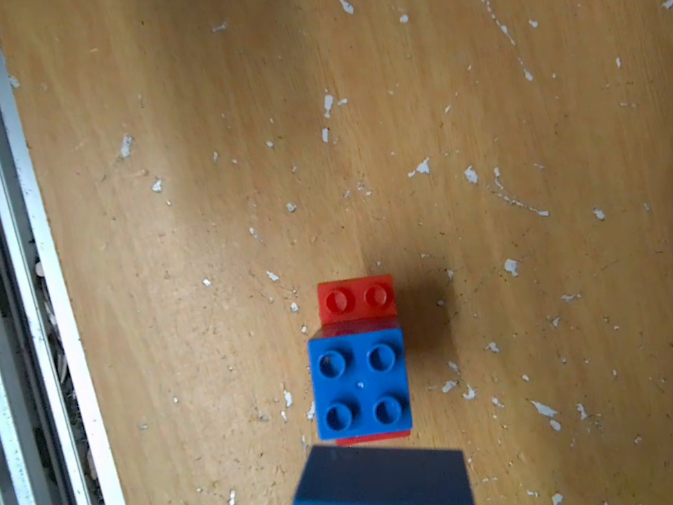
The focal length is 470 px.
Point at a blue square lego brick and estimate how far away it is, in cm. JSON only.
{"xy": [356, 351], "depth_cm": 15.1}
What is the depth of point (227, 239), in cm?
24.8
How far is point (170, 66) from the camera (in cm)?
24.6
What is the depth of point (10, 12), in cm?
24.7
